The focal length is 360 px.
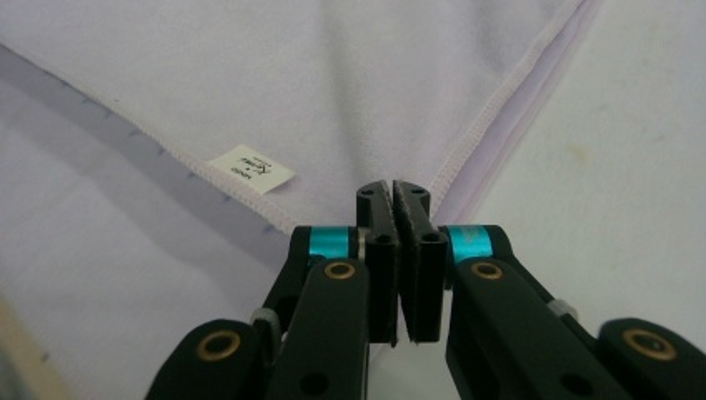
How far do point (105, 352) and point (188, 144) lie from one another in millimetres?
101

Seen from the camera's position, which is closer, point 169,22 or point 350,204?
point 350,204

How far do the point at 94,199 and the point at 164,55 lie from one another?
4.31 inches

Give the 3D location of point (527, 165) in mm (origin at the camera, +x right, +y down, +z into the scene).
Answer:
(76, -15, 158)

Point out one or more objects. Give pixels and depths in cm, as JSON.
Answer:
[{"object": "towel", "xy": [250, 75], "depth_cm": 21.1}, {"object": "label", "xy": [250, 169], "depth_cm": 16.6}]

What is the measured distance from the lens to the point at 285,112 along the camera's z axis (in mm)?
191

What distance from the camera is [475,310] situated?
0.200ft

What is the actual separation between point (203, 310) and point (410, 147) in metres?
0.11

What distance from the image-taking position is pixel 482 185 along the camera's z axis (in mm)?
155

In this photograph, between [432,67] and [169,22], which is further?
[169,22]

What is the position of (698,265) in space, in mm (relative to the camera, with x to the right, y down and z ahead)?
(123, 24, 128)

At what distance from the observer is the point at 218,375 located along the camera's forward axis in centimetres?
4.8

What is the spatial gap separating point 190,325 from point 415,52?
0.573 ft

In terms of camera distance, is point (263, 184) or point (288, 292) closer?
point (288, 292)

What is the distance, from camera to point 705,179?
0.479 ft

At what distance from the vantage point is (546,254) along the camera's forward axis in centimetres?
13.6

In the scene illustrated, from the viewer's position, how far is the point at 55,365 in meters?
0.13

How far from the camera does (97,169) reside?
18.5 centimetres
